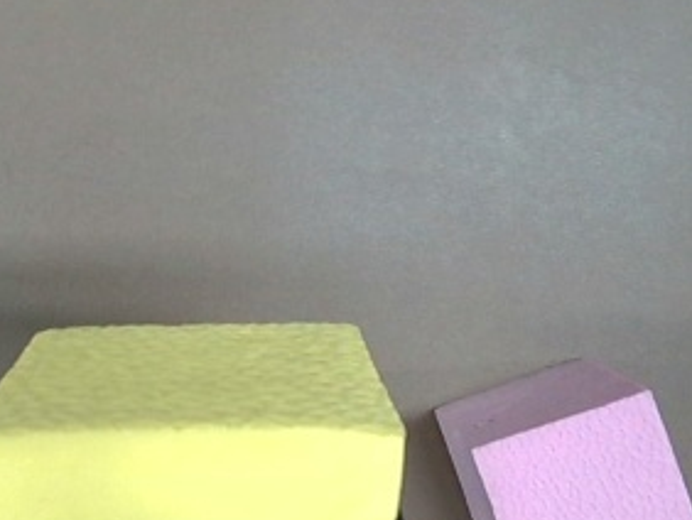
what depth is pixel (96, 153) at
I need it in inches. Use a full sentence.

Pixel (96, 153) is at a depth of 14.0 inches.

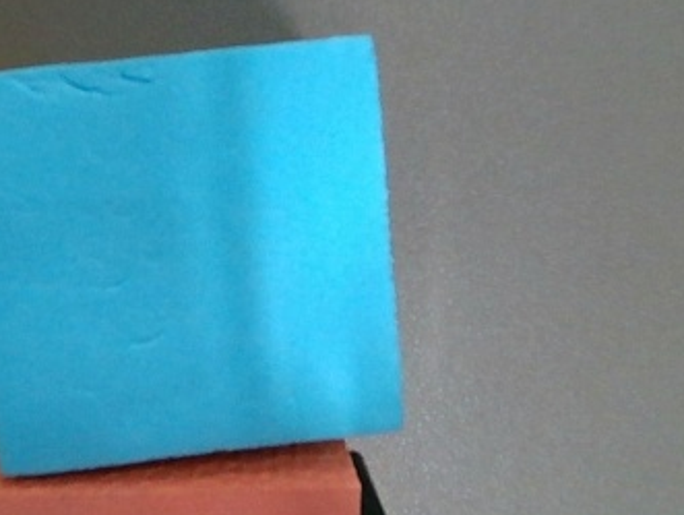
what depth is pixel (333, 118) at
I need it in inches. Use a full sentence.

Pixel (333, 118) is at a depth of 4.5 inches.

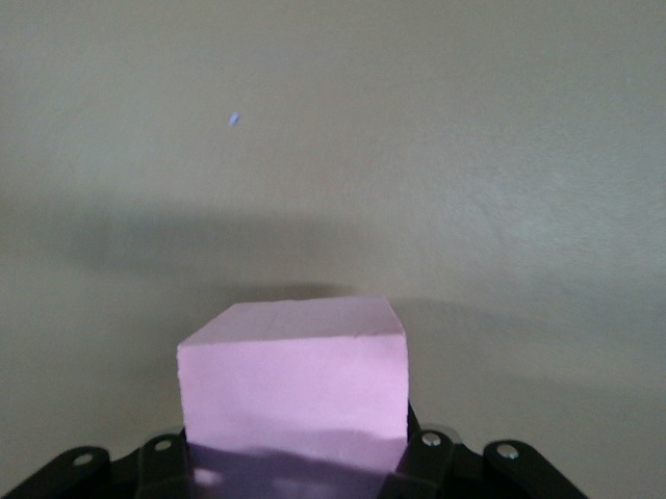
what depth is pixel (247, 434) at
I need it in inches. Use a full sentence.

Pixel (247, 434) is at a depth of 4.4 inches.

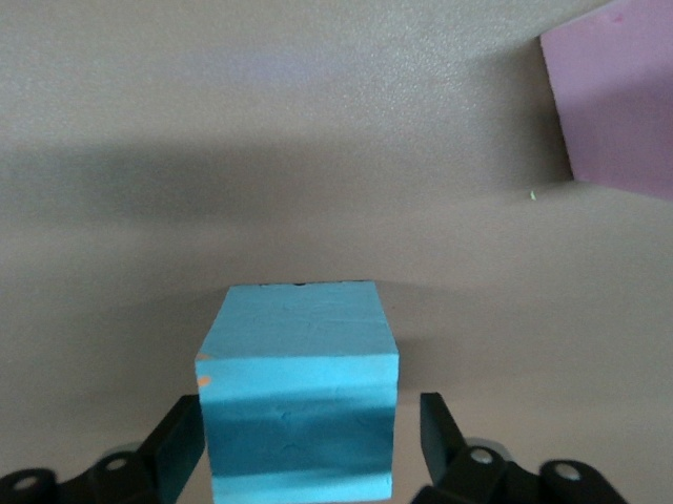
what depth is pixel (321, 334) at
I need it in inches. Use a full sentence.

Pixel (321, 334) is at a depth of 5.3 inches.

